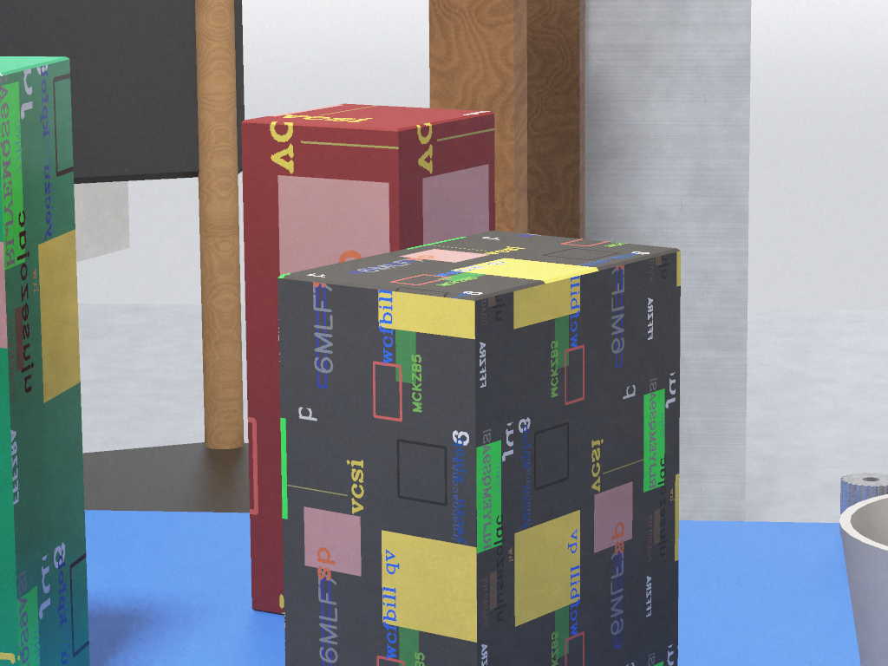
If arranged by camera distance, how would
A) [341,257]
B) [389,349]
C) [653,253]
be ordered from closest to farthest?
[389,349] < [653,253] < [341,257]

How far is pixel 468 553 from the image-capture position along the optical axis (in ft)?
2.37

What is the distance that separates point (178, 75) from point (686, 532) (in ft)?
2.99

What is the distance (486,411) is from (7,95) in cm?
19.1

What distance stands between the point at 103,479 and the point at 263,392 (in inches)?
36.37

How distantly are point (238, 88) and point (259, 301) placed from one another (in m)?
0.99

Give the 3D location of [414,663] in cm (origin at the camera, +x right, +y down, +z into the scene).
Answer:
(-0.8, 8.9, 73.9)

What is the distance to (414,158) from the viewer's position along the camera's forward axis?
3.046ft

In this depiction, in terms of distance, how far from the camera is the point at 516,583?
738 millimetres

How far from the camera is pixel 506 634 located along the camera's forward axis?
2.417 ft

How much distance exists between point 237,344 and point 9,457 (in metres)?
1.13

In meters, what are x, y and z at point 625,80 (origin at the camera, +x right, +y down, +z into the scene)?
(0.214, -0.298, 3.239)

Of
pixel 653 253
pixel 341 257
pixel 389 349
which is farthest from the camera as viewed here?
pixel 341 257

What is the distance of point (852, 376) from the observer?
4511 mm

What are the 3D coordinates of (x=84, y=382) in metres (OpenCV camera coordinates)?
(-0.590, 0.082, 4.516)

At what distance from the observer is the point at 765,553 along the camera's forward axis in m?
1.05

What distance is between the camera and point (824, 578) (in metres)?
1.02

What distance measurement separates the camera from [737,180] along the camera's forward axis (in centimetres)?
324.7

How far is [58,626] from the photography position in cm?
86.9

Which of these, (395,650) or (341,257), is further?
(341,257)

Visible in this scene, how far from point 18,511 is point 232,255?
43.73 inches

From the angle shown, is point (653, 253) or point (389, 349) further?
point (653, 253)
